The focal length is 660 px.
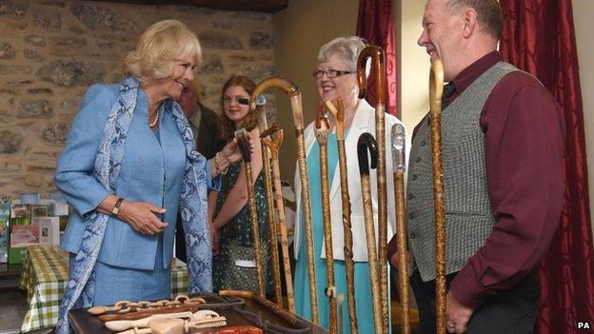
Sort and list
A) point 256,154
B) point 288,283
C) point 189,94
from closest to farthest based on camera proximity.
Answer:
point 288,283, point 256,154, point 189,94

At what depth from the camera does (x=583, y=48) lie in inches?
92.3

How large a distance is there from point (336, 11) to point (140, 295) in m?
2.86

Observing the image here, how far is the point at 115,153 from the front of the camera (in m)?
1.86

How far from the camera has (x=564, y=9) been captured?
7.63 feet

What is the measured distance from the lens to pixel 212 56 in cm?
516

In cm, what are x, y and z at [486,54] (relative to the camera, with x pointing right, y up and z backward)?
(44, 26, -154)

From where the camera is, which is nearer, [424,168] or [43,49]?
[424,168]

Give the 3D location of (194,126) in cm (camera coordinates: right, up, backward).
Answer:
(-58, 23, -371)

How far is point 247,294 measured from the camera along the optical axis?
1631 millimetres

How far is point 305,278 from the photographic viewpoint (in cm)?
217

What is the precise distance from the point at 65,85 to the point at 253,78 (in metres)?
1.46

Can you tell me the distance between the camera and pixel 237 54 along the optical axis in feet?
17.3

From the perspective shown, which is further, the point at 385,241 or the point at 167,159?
the point at 167,159

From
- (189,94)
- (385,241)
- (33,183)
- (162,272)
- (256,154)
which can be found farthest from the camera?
(33,183)

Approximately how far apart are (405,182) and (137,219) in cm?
80

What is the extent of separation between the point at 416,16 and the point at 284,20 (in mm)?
1826

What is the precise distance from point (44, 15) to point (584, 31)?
3690mm

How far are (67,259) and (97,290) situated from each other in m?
0.96

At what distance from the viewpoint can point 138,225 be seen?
1.84 metres

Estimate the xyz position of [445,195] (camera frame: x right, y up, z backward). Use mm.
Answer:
(334, -64, -1484)

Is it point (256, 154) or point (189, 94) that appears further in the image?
point (189, 94)

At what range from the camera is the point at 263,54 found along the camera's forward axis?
5363 millimetres
